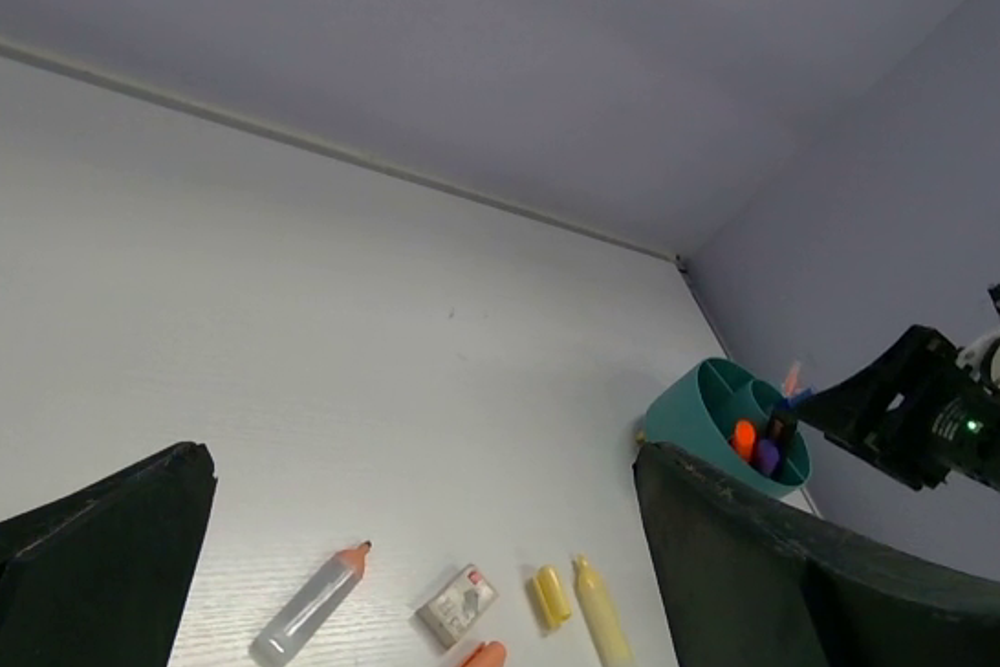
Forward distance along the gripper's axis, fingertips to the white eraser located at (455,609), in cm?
9.9 cm
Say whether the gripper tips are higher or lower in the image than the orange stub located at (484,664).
higher
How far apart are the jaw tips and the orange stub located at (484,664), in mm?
357 mm
